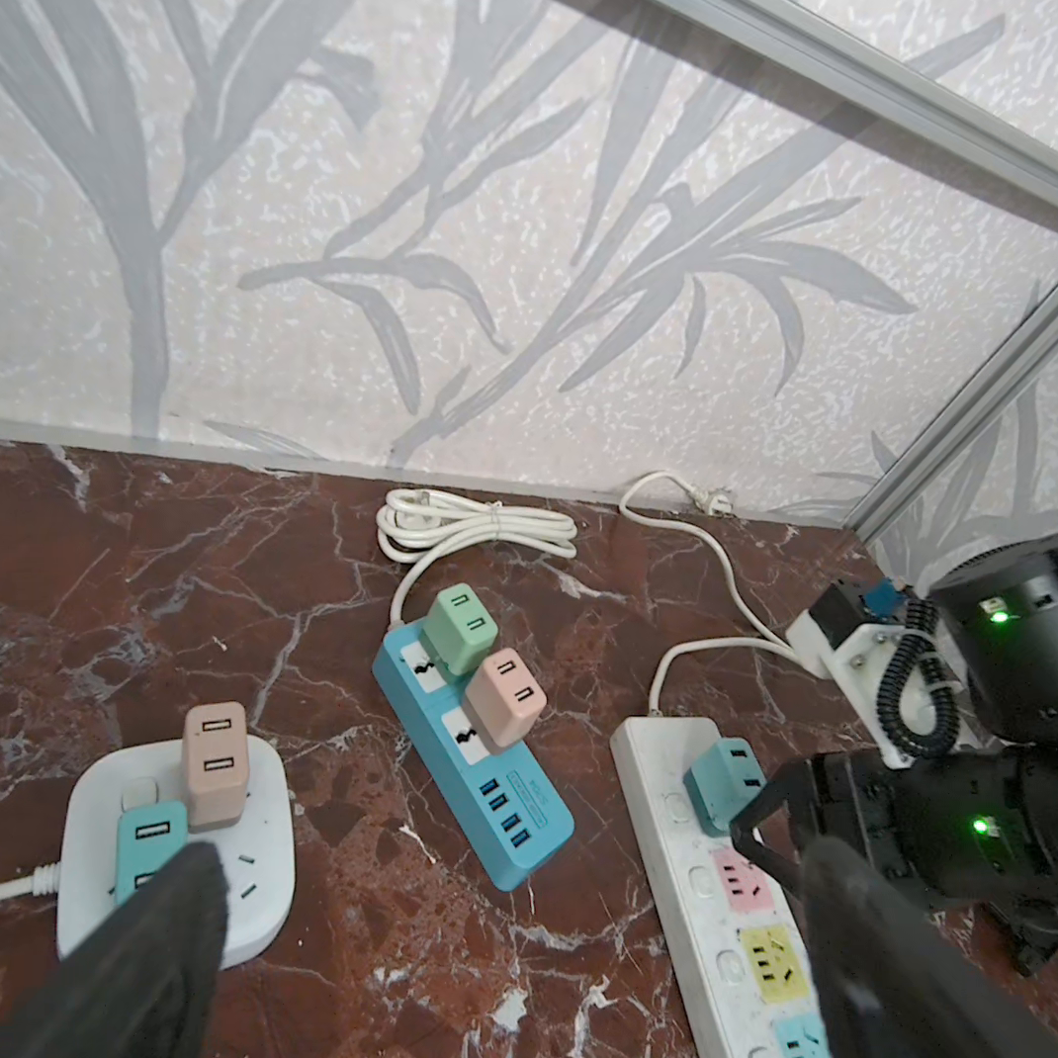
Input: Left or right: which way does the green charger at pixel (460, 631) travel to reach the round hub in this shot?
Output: left
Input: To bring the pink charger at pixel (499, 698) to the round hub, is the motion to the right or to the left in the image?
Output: left
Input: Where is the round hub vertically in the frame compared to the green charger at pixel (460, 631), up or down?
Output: down
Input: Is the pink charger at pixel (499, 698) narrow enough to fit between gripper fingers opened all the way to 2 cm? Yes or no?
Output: no
